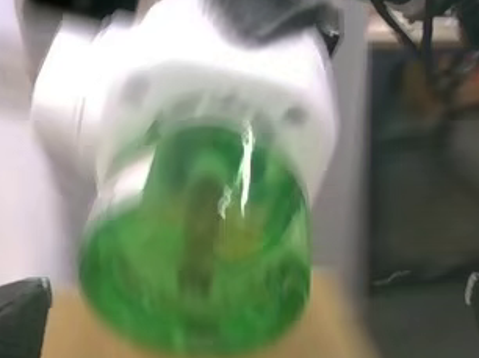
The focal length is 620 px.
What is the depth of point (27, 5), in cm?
20.1
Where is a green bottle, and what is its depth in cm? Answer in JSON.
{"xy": [176, 291], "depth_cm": 12.1}
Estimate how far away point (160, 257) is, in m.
0.12
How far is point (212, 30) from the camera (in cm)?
13.5
